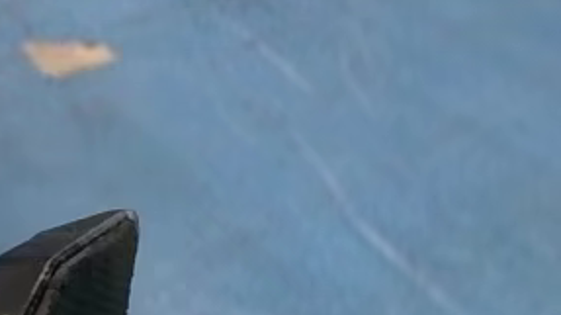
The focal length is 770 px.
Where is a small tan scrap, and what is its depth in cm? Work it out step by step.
Position in the image: (65, 55)
Edges: (28, 59), (116, 59)
Apparent size = 116 - 28 = 88 px
Actual size: about 3.0 cm
Depth = focal length * actual size / apparent size = 770 * 3.0 / 88 = 26.2 cm
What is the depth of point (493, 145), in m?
0.236
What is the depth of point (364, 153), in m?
0.231
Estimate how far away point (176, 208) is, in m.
0.211
